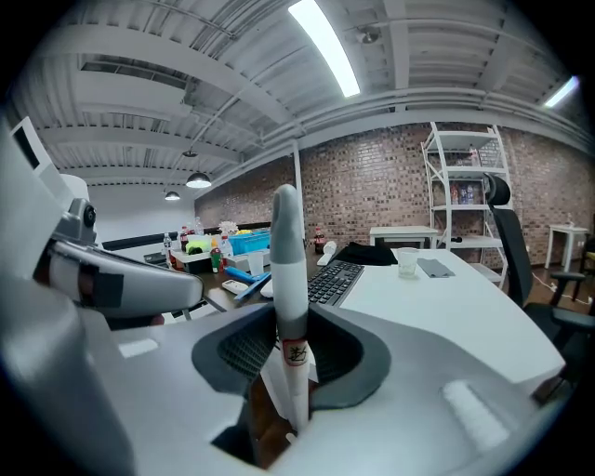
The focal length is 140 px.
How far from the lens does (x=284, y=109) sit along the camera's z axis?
1905 mm

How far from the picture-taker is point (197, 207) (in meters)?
4.784

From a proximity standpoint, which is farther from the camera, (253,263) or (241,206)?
(241,206)

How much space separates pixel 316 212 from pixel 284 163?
1.265m

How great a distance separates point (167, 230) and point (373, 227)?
5774 mm

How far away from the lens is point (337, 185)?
223.5 centimetres

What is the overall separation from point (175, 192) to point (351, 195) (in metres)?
4.667

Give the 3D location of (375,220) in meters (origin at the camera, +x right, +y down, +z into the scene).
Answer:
(1.227, -0.229, 2.018)

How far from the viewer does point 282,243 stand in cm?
8.5

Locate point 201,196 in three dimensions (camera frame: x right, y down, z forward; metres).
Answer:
(-3.559, -1.454, 4.572)

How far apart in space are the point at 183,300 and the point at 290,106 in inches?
114.45

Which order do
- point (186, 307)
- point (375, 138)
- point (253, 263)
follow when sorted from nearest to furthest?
point (186, 307) → point (253, 263) → point (375, 138)

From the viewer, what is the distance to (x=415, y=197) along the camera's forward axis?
1.686 meters

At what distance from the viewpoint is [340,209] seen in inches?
89.02

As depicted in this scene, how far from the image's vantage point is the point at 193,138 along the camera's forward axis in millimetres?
2192

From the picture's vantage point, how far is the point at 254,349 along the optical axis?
0.070 meters

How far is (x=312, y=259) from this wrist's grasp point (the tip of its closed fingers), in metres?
0.635

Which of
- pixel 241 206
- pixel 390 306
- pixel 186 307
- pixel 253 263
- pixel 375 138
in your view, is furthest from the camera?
pixel 241 206

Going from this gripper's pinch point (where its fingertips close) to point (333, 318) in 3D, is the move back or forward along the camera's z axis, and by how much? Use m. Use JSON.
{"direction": "back", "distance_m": 0.033}

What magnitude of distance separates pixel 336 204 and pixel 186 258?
219.5 centimetres

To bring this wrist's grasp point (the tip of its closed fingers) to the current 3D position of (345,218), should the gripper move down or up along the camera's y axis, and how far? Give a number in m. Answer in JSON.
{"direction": "up", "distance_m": 0.327}

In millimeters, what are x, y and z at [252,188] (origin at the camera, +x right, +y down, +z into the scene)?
(-1058, -1136, 3199)

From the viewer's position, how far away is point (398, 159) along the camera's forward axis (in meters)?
1.720

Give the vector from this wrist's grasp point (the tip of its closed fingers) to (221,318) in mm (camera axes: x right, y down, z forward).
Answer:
(-36, -5, -38)

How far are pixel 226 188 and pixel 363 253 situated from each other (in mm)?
4147

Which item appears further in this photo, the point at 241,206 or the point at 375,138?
the point at 241,206

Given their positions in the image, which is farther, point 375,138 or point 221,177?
point 221,177
